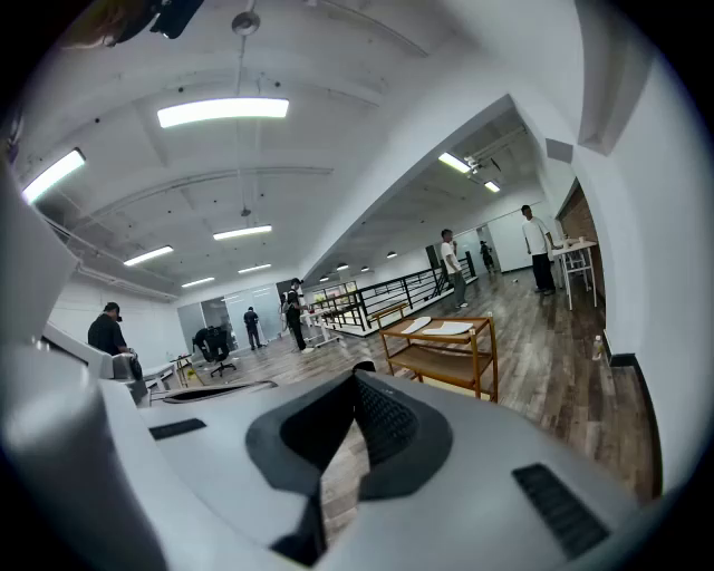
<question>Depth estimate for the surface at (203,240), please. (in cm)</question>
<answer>379.1 centimeters or so.</answer>
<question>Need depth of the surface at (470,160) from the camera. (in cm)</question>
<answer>About 232.4 centimeters.</answer>
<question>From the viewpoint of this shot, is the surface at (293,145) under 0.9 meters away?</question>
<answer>No.</answer>
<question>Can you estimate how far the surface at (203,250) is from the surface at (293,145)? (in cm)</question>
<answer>That's roughly 460.0 centimeters.</answer>
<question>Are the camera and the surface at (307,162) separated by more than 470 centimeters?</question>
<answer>No.</answer>
